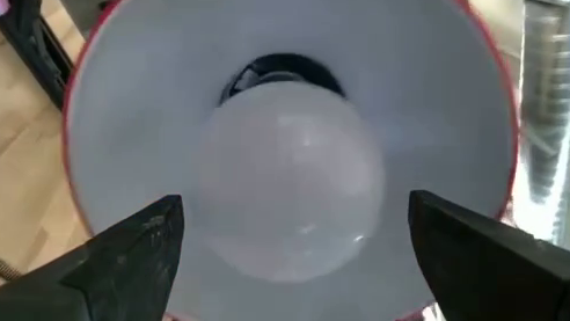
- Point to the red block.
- I don't see the red block anywhere in the frame.
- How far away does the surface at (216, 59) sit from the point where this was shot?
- 13.4 cm
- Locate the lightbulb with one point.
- (284, 191)
